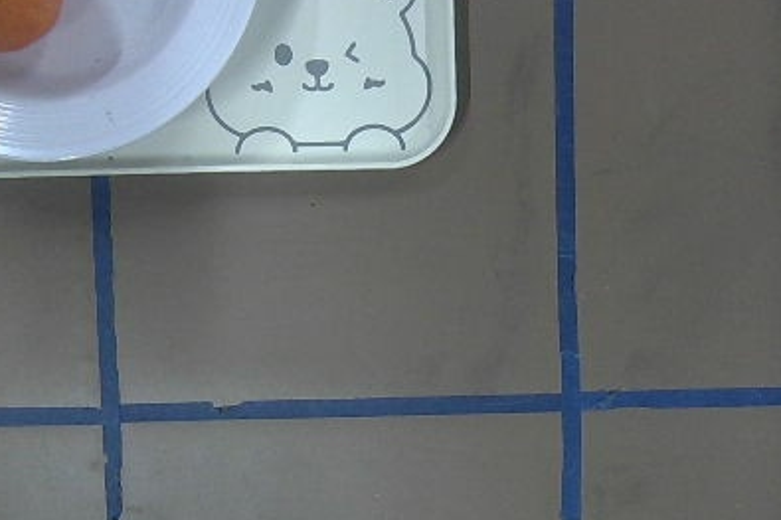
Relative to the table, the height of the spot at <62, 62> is 0.00 meters.
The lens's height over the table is 0.48 meters.
